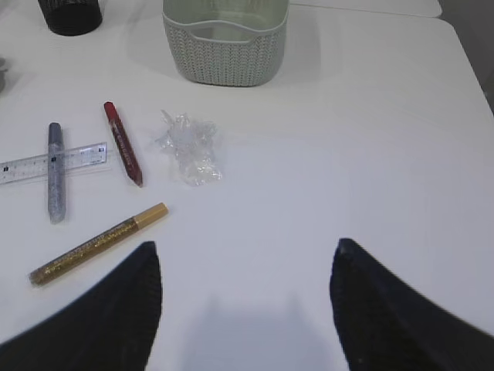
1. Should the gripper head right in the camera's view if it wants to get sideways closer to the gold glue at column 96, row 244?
No
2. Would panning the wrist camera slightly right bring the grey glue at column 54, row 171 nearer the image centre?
No
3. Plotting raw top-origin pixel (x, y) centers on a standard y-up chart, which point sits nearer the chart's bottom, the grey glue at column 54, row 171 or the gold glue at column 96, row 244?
The grey glue
